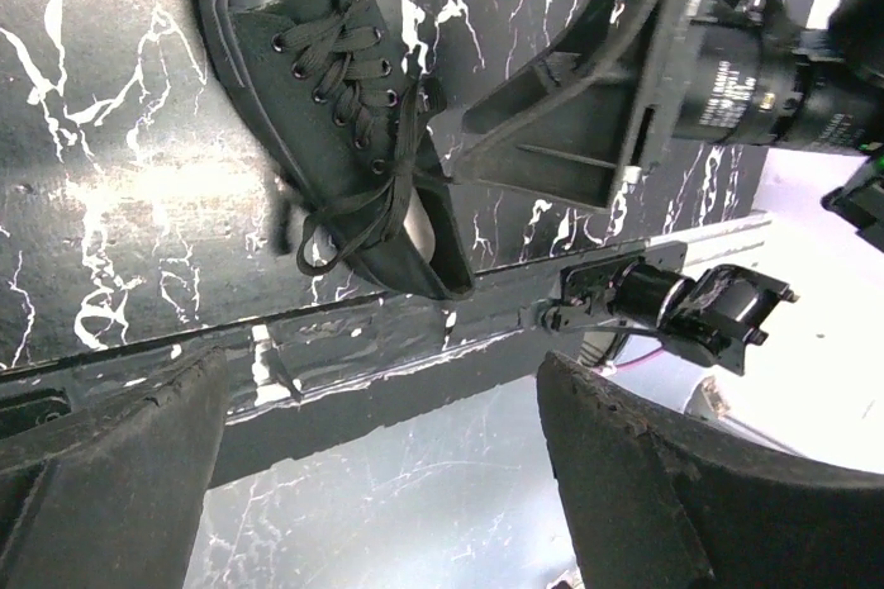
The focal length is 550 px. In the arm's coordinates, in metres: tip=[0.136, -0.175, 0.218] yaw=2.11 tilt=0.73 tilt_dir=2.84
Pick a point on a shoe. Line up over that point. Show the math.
Shoe: pixel (334, 110)
Where the gripper would land: (182, 198)
Offset right in the image ≈ 0.077 m
Offset up in the image ≈ 0.045 m
Image right, in the arm's axes = (cos(yaw), sin(yaw)) = (cos(2.11), sin(2.11)) = (-0.513, 0.858)
Image up, in the arm's axes = (-sin(yaw), cos(yaw)) = (-0.858, -0.513)
Move = offset right × image right + offset up × image up = 0.077 × (-0.513, 0.858) + 0.045 × (-0.858, -0.513) = (-0.078, 0.043) m
Target = tip + move = (0.136, -0.175) + (-0.078, 0.043) = (0.058, -0.132) m
Distance to move = √((-0.078)² + 0.043²) = 0.089 m
Lined up before the move (within 0.02 m)? 0.089 ≥ 0.02, so no
